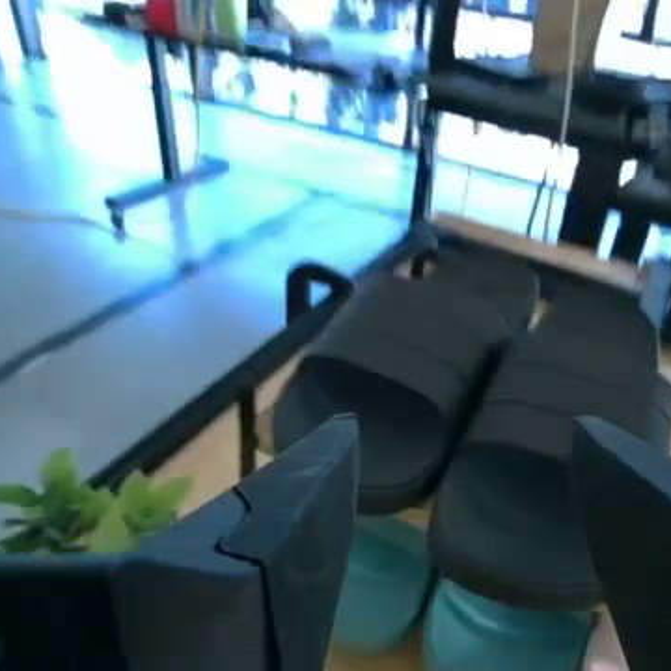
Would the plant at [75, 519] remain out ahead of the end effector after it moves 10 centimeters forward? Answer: Yes.
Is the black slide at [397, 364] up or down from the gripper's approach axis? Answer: It's down in the gripper's frame.
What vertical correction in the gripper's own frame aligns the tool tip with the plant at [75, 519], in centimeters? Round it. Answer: Go 13 centimeters down.
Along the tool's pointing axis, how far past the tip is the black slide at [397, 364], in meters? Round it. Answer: Something like 0.17 meters.
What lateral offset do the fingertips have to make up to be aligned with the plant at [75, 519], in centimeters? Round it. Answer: Approximately 18 centimeters left.
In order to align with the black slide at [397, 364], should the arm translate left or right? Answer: I'm going with left.
